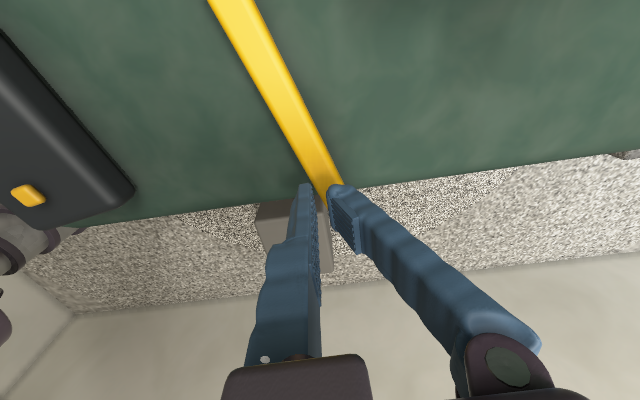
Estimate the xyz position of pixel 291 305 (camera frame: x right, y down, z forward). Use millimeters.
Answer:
(-11, 43, 97)

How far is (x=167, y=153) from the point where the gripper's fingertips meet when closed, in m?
0.14

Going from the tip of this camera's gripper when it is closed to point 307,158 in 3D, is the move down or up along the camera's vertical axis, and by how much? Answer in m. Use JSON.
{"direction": "up", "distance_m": 0.036}

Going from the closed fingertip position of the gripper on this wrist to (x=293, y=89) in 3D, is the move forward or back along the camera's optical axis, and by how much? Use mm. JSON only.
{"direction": "back", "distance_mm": 26}

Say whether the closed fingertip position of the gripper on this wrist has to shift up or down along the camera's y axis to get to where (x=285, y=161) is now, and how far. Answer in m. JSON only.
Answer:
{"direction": "up", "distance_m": 0.037}

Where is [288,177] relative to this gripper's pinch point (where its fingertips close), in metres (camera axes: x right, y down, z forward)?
(-0.027, -0.023, 0.032)

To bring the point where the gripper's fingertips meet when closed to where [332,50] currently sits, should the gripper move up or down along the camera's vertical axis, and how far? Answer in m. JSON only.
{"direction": "up", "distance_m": 0.111}

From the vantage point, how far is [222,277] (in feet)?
4.70

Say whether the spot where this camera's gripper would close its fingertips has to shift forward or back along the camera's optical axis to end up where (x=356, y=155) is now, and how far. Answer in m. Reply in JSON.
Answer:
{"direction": "forward", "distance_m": 0.021}

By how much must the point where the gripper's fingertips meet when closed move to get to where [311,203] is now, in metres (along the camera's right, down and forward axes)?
(-0.002, 0.002, -0.033)

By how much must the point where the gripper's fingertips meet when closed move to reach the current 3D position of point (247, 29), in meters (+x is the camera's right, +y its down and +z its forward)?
(-0.043, -0.111, -0.048)

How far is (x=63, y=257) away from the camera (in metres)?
1.32

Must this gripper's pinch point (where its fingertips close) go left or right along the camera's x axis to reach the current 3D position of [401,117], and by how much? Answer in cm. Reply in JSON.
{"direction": "right", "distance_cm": 7.4}

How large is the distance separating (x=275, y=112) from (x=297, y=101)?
19 mm

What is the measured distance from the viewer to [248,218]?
3.910 ft

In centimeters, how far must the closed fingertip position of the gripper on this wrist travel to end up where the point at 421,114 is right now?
11.7

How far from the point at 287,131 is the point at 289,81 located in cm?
3.6

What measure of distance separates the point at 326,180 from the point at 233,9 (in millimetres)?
136

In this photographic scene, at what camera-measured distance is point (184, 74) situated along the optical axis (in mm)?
185

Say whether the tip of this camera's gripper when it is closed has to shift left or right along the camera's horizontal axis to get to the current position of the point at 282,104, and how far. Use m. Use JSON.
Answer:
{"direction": "left", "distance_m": 0.024}
